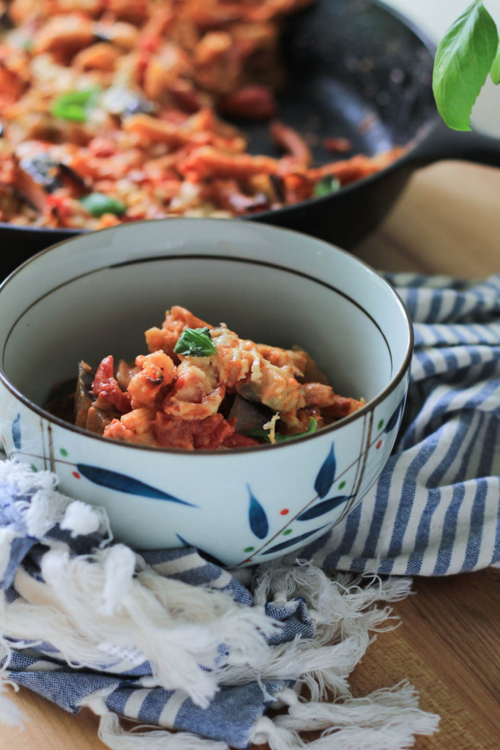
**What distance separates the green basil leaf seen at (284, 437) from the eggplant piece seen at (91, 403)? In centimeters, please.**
About 7.1 centimeters, straight-line.

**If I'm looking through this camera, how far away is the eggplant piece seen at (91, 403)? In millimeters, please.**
427 millimeters.

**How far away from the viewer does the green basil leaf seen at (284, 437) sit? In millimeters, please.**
Close to 425 millimeters.

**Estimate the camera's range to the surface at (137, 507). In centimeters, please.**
The camera is 38.4 centimeters from the surface at (137, 507).

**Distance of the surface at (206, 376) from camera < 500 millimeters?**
Yes

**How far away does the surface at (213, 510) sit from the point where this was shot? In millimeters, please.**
Approximately 383 millimeters.

